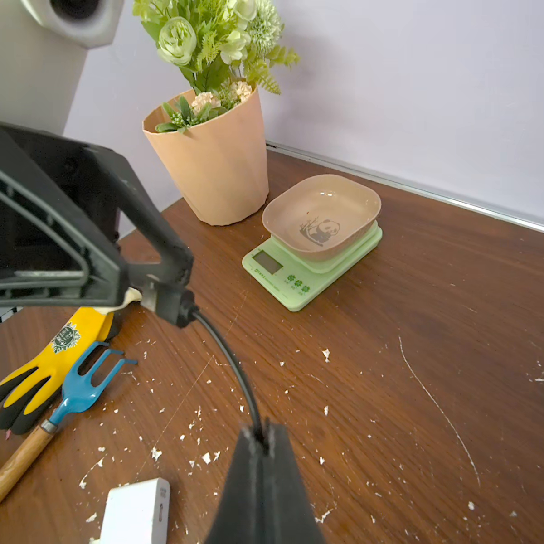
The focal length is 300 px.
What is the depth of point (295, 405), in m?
0.333
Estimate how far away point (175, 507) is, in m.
0.300
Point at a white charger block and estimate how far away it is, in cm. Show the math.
Location: (137, 505)
Edges: (104, 511), (167, 511)
Apparent size = 167 - 104 = 63 px
Actual size: about 5.9 cm
Distance from the camera = focal length * actual size / apparent size = 300 * 5.9 / 63 = 28.1 cm
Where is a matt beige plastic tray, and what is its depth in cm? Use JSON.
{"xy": [324, 212], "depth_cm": 47.8}
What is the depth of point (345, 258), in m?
0.420
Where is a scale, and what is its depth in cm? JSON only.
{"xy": [294, 278], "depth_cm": 42.6}
